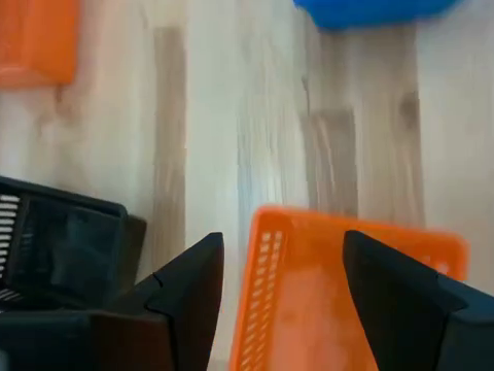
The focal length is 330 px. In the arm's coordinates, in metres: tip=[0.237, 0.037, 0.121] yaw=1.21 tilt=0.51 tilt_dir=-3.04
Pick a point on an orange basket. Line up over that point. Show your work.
Orange basket: at (297, 326)
Where the gripper would land: (312, 234)
Gap right in the image: about -0.013 m
Gap up in the image: about -0.066 m
Image right, in the arm's axes = (cos(yaw), sin(yaw)) = (cos(1.21), sin(1.21)) = (0.353, 0.936)
Image up, in the arm's axes = (-sin(yaw), cos(yaw)) = (-0.936, 0.353)
Move = gap right * image right + gap up * image up = -0.013 * (0.353, 0.936) + (-0.066) * (-0.936, 0.353) = (0.057, -0.035) m
New position = tip + move = (0.237, 0.037) + (0.057, -0.035) = (0.294, 0.002) m
Length of the move = sqrt(0.057^2 + (-0.035)^2) = 0.067 m
Lined up before moving (within 0.02 m)? 0.067 >= 0.02, so no
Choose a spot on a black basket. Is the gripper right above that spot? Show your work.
Black basket: at (39, 243)
Where the gripper would land: (312, 234)
Gap right in the image: about -0.241 m
Gap up in the image: about -0.010 m
Image right, in the arm's axes = (cos(yaw), sin(yaw)) = (cos(1.21), sin(1.21)) = (0.353, 0.936)
Image up, in the arm's axes = (-sin(yaw), cos(yaw)) = (-0.936, 0.353)
Move = gap right * image right + gap up * image up = -0.241 * (0.353, 0.936) + (-0.010) * (-0.936, 0.353) = (-0.076, -0.229) m
New position = tip + move = (0.237, 0.037) + (-0.076, -0.229) = (0.161, -0.192) m
Length of the move = sqrt((-0.076)^2 + (-0.229)^2) = 0.241 m
Lined up (within 0.02 m)? 0.241 >= 0.02, so no
